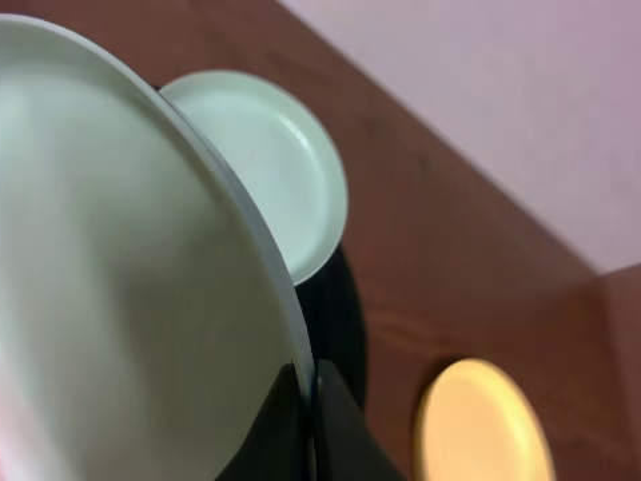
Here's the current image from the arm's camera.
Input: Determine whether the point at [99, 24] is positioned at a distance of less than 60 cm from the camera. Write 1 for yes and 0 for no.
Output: 1
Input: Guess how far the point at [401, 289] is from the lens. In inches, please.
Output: 18.1 in
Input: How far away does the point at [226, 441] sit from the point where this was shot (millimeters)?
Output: 117 mm
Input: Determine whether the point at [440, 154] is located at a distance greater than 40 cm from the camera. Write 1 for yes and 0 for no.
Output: 1
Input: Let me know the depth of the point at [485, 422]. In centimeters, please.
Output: 44.8 cm
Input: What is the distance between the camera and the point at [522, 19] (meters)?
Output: 0.493 m
